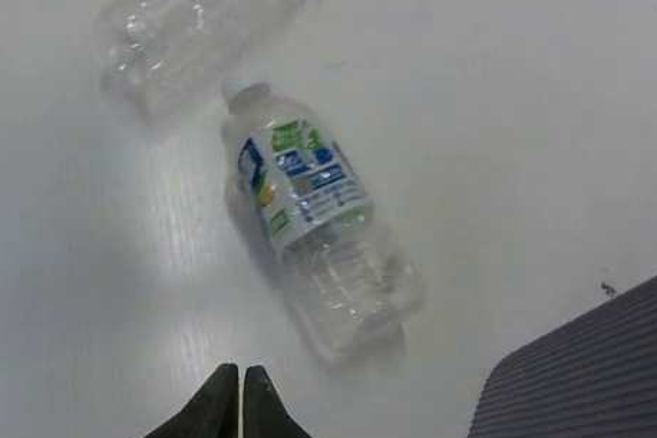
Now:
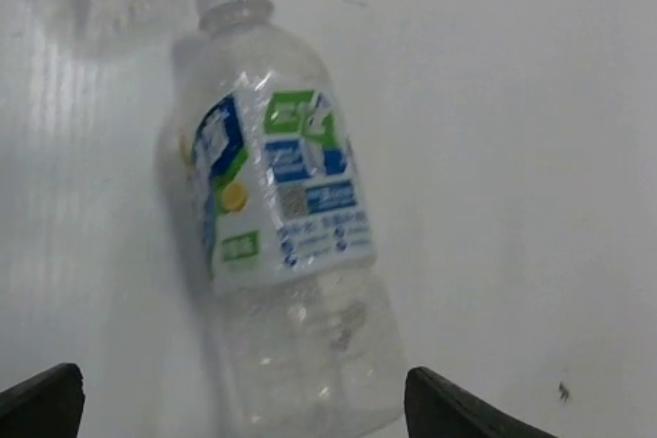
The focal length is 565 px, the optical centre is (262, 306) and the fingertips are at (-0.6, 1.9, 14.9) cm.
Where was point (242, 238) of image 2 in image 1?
[277, 216]
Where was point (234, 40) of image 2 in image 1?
[248, 111]
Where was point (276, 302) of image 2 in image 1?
[309, 248]
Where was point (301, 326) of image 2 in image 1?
[329, 258]
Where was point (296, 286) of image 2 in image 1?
[318, 234]
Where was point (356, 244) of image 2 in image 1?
[351, 200]
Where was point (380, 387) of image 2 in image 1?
[400, 287]
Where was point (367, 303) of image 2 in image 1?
[373, 235]
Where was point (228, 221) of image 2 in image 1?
[268, 210]
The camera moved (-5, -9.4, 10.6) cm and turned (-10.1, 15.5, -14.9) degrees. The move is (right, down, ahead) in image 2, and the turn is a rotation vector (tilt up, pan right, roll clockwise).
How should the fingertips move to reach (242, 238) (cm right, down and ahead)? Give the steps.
In image 1: (277, 216)
Lens distortion: small
Without the rotation = (277, 216) rotated by (10.1, -15.5, 14.9) degrees = (158, 94)
Shift in y = 94 - 238 = -144 px
Pixels from centre = 94 - 306 = -212 px
Depth = (focal length · move down - pixels from centre · move ahead) / shift = (565 · (-9.4) - (-212) · 10.6) / (-144) = (-5311 - (-2247.2)) / (-144) = -3063.8 / (-144) = 21.3 cm
Right of the camera = (x - centre x) · depth / focal length = (242 - 262) · 21.3 / 565 = -0.8 cm
Down from the camera = (y - centre y) · depth / focal length = (238 - 306) · 21.3 / 565 = -2.6 cm
From the fingertips = (right, down, depth) - fingertips = (-0.8, -2.6, 21.3) - (-0.6, 1.9, 14.9) = (-0.2, -4.5, 6.4) cm
Is that point where the fingertips would close? no
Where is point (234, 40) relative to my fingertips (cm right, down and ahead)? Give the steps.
In image 1: (248, 111)
Lens distortion: small
Without the rotation = (248, 111) rotated by (10.1, -15.5, 14.9) degrees = (156, -35)
Shift in x = 156 - 234 = -78 px
Pixels from centre = 156 - 262 = -106 px
Depth = (focal length · move right - pixels from centre · move ahead) / shift = (565 · (-5) - (-106) · 10.6) / (-78) = (-2825 - (-1123.6)) / (-78) = -1701.4 / (-78) = 21.8 cm
Right of the camera = (x - centre x) · depth / focal length = (234 - 262) · 21.8 / 565 = -1.1 cm
Down from the camera = (y - centre y) · depth / focal length = (40 - 306) · 21.8 / 565 = -10.3 cm
From the fingertips = (right, down, depth) - fingertips = (-1.1, -10.3, 21.8) - (-0.6, 1.9, 14.9) = (-0.5, -12.2, 6.9) cm
Is that point where the fingertips would close? no
